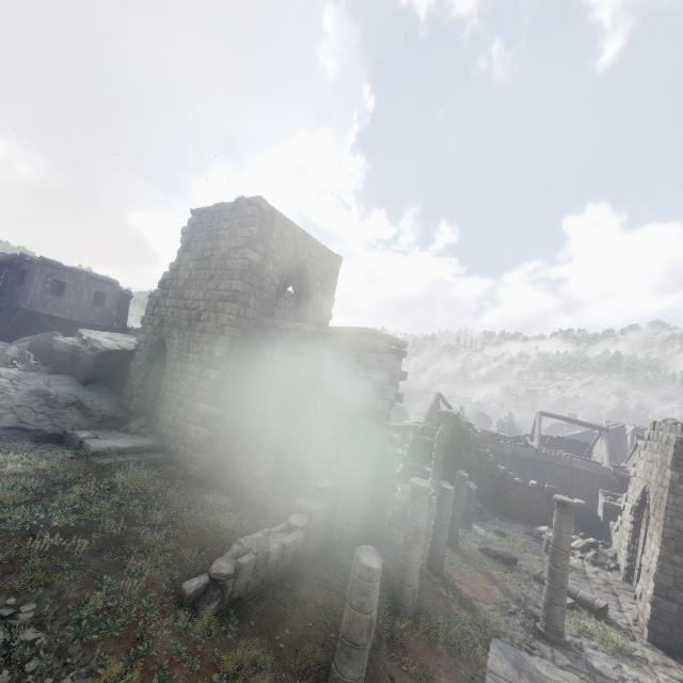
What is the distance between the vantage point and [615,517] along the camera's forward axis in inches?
742

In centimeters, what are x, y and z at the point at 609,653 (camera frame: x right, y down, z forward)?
(771, 897, 981)

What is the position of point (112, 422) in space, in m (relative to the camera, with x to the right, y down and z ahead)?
(-9.44, 3.32, 14.09)

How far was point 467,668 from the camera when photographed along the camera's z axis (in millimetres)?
7887

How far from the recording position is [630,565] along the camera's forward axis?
14.6m

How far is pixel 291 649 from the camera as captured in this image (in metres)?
6.61

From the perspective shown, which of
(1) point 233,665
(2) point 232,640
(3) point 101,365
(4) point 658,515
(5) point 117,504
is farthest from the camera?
(3) point 101,365

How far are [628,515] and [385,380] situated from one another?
14878 millimetres

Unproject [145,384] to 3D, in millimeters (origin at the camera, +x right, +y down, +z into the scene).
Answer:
(-8436, 1862, 14711)

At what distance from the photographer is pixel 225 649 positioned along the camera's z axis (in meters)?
5.98

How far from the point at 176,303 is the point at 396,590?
12.8 m

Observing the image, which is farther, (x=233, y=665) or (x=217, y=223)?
(x=217, y=223)

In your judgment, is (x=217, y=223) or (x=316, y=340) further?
(x=217, y=223)

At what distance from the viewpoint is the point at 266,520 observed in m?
10.7

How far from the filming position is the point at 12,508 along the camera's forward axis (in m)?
7.19

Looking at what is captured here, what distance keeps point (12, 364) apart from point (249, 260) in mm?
10795

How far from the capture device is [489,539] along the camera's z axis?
16656mm

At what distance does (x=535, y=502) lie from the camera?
68.7 ft

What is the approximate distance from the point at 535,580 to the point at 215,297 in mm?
16581

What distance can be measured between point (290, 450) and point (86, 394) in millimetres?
8725

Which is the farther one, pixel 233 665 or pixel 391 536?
pixel 391 536

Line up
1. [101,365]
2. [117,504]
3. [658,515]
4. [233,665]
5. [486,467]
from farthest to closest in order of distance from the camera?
1. [486,467]
2. [101,365]
3. [658,515]
4. [117,504]
5. [233,665]

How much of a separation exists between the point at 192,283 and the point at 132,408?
233 inches
